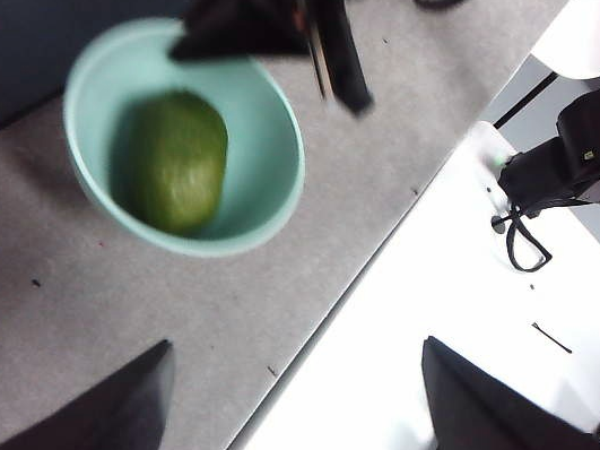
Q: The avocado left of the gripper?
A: yes
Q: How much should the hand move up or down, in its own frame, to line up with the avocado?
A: up: 0.8 centimetres
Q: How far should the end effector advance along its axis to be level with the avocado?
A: 16.3 centimetres
